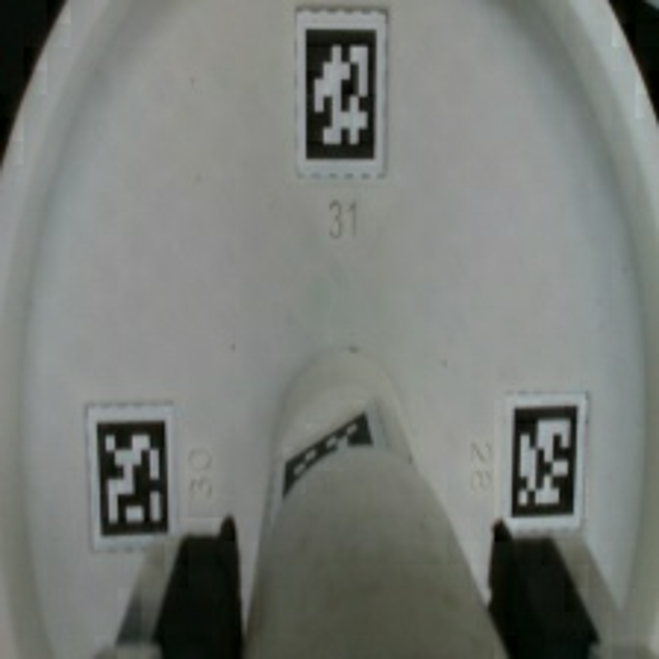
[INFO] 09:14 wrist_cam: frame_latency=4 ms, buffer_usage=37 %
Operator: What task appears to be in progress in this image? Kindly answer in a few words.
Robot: Possibly approaching or grasping the central post.
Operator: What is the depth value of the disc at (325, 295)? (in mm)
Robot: 140 mm
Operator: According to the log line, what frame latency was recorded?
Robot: 4 ms
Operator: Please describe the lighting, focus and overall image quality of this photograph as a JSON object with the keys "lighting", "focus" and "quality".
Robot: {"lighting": "soft and fairly even", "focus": "slightly blurred", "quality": "low resolution"}
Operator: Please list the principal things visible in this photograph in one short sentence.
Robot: The photograph shows a pale round surface bearing black-and-white coded markers and engraved numbers, a pale post projecting towards the camera, and two dark gripper fingers.
